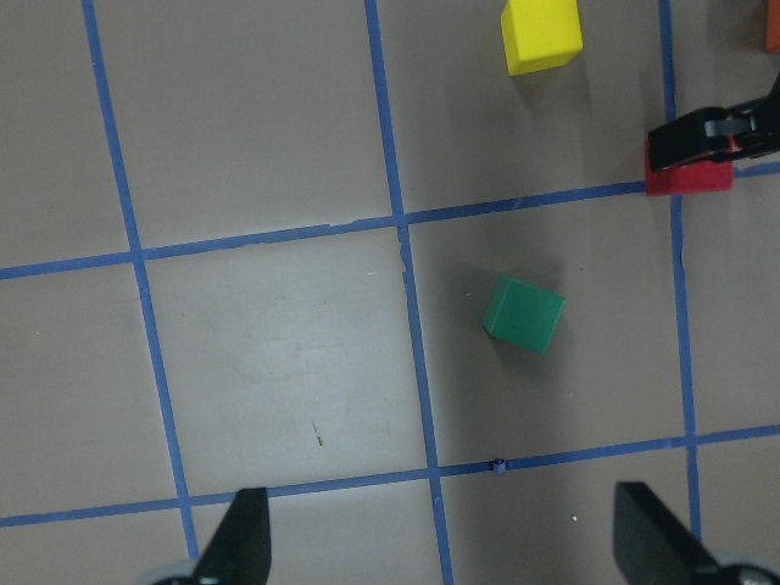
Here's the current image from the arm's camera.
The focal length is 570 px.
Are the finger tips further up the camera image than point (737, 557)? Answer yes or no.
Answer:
yes
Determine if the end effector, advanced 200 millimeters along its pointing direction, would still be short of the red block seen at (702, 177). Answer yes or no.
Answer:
yes
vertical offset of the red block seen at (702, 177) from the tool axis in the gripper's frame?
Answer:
up: 116 millimeters
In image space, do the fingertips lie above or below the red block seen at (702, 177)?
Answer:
below
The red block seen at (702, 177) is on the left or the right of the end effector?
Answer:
right
